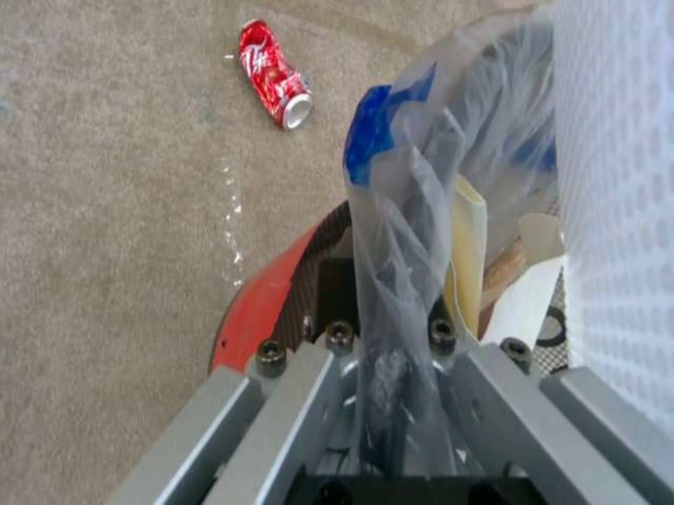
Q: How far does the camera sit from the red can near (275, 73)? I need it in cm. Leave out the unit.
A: 52.5
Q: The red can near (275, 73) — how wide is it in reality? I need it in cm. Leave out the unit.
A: 6.1
